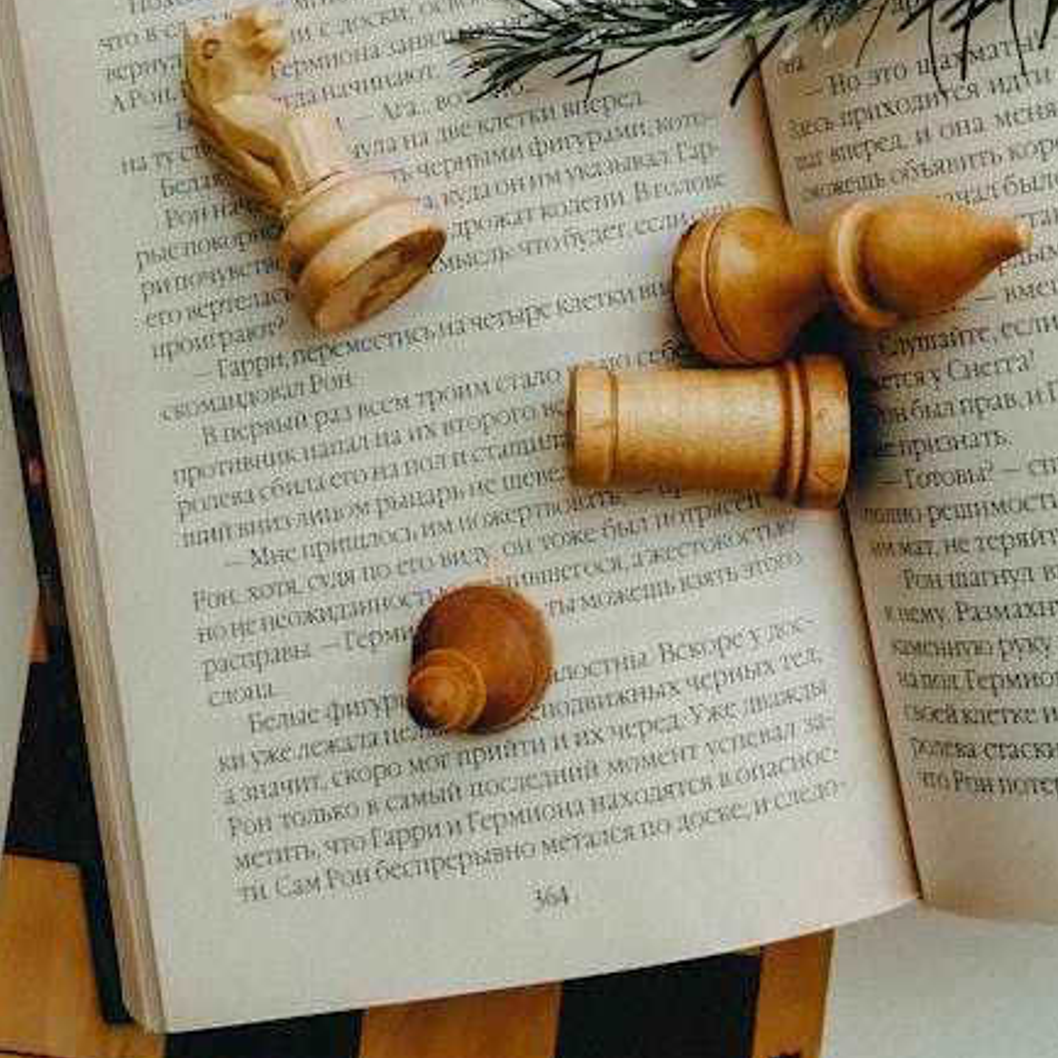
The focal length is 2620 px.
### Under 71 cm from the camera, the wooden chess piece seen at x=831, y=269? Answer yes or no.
Yes.

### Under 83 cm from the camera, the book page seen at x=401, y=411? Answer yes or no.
Yes.

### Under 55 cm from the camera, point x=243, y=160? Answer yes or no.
Yes.

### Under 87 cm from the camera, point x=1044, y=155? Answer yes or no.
Yes.

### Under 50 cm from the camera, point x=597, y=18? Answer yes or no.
Yes.

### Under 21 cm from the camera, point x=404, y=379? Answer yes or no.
No.

